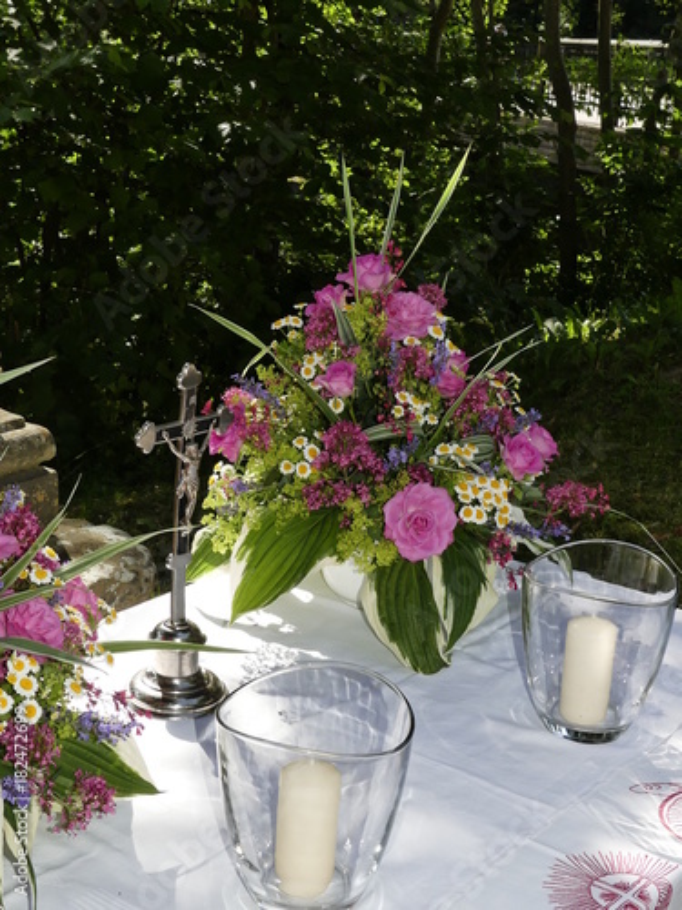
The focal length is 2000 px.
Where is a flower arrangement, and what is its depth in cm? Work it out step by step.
Position in the image: (381, 457)
Opposite edges: (344, 184), (457, 639)
Apparent size = √((457 - 344)² + (639 - 184)²) = 469 px
Actual size ≈ 49.1 cm
Depth = focal length · actual size / apparent size = 2000 · 49.1 / 469 = 209.4 cm
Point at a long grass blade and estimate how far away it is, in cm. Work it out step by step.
Position in the image: (350, 226)
Opposite edges: (342, 155), (357, 299)
Apparent size = √((357 - 342)² + (299 - 155)²) = 145 px
Actual size ≈ 15.0 cm
Depth = focal length · actual size / apparent size = 2000 · 15.0 / 145 = 206.9 cm
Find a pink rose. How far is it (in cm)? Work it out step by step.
Position in the image: (421, 521)
Opposite edges: (411, 561), (428, 485)
Apparent size = √((428 - 411)² + (561 - 485)²) = 78 px
Actual size ≈ 7.9 cm
Depth = focal length · actual size / apparent size = 2000 · 7.9 / 78 = 202.6 cm
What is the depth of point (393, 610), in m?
2.041
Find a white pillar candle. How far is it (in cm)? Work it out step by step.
Position in the image: (306, 827)
Opposite edges: (302, 896), (311, 759)
Apparent size = √((311 - 302)² + (896 - 759)²) = 137 px
Actual size ≈ 11.1 cm
Depth = focal length · actual size / apparent size = 2000 · 11.1 / 137 = 162.0 cm
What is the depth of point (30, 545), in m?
1.765
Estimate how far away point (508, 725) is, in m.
1.958
